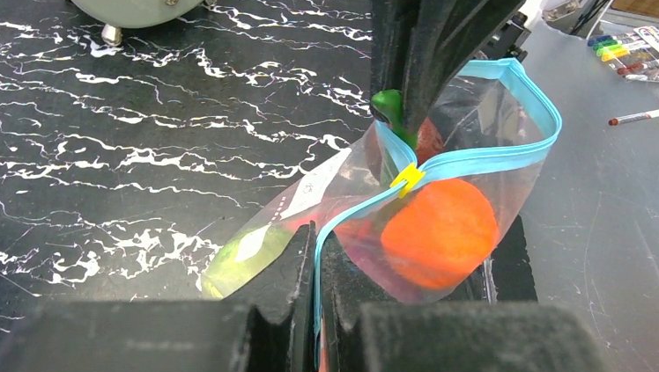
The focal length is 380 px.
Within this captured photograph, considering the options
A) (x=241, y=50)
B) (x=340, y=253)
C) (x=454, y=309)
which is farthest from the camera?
(x=241, y=50)

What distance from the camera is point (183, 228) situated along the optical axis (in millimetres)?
385

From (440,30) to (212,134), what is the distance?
1.178 ft

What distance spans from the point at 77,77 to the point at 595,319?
0.660 metres

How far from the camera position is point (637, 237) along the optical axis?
1.533 feet

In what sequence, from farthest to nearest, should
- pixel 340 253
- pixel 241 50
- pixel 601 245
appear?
pixel 241 50, pixel 601 245, pixel 340 253

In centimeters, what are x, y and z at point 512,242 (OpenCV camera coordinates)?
(20.7, 6.4, 43.3)

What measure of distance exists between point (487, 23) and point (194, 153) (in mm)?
351

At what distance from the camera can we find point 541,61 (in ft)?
2.050

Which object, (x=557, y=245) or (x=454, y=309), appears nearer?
(x=454, y=309)

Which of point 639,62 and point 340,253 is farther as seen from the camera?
point 639,62

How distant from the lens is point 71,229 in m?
0.366

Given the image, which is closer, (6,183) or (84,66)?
(6,183)

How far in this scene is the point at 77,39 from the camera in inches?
19.72

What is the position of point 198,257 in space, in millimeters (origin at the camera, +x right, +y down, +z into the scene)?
(-129, 70, 371)

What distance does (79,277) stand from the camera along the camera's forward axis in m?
0.344

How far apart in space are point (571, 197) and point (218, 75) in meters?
0.483

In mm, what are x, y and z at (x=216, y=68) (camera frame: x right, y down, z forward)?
(-152, -158, 509)

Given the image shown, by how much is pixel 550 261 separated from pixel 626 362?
0.116m

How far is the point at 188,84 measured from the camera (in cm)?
48.6

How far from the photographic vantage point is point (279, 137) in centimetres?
46.3

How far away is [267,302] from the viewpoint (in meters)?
0.079

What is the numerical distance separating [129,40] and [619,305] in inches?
26.94
